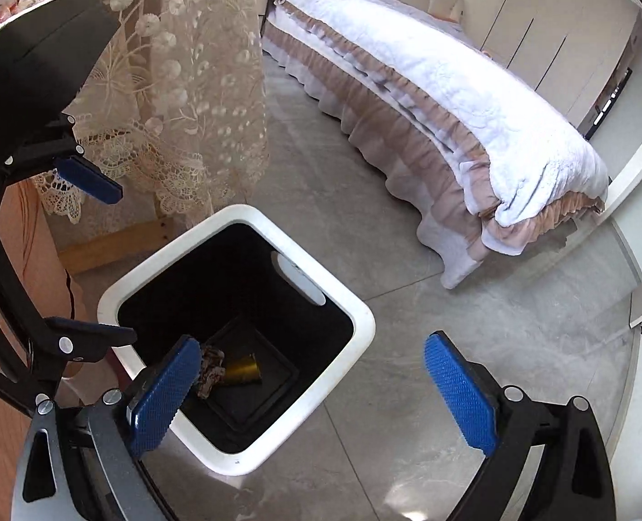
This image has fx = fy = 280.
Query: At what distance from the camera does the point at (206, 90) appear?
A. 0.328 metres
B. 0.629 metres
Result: A
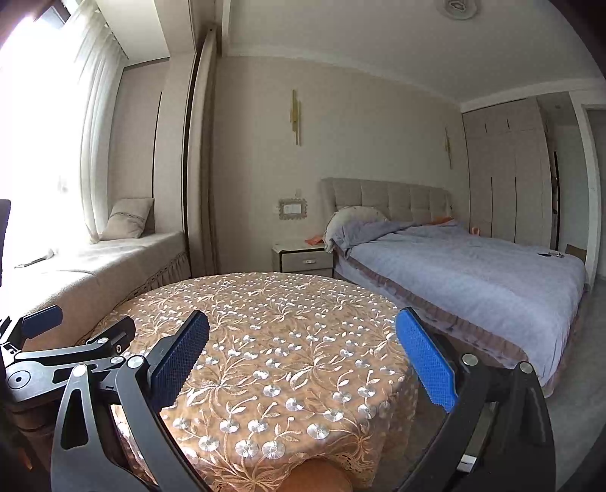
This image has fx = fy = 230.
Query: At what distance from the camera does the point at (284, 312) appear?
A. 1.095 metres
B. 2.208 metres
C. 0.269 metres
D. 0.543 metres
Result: D
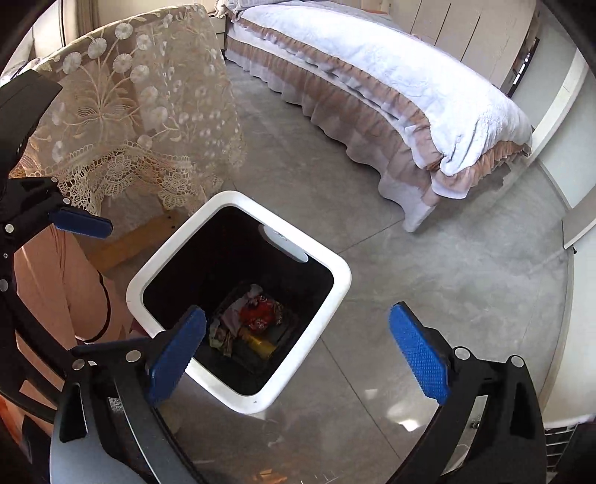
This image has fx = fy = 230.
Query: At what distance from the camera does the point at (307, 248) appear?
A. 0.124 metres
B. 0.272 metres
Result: B
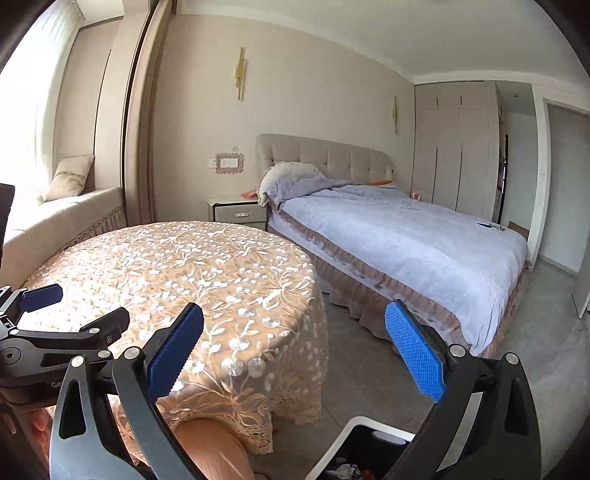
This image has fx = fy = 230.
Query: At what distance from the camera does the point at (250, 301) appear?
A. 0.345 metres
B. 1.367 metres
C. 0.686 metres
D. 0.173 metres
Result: A
